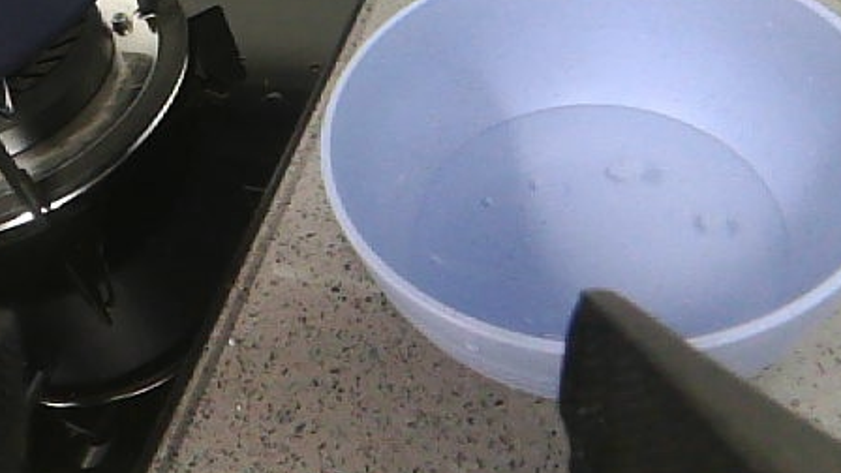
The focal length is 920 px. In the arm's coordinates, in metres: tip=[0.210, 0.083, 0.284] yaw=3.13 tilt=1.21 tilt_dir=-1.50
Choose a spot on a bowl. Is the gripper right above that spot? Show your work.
Bowl: pixel (656, 126)
Spot straight below the gripper: below the picture
Error right in the picture ≈ 0.094 m
Error up in the picture ≈ 0.158 m
Picture right, in the arm's axes = (cos(yaw), sin(yaw)) = (cos(3.13), sin(3.13)) = (-1.000, 0.012)
Picture up, in the arm's axes = (-sin(yaw), cos(yaw)) = (-0.012, -1.000)
Move = error right * picture right + error up * picture up = 0.094 * (-1.000, 0.012) + 0.158 * (-0.012, -1.000) = (-0.096, -0.157) m
New position = tip + move = (0.210, 0.083) + (-0.096, -0.157) = (0.114, -0.074) m
Distance to move = sqrt((-0.096)^2 + (-0.157)^2) = 0.184 m
Lined up (within 0.02 m)? 0.184 >= 0.02, so no
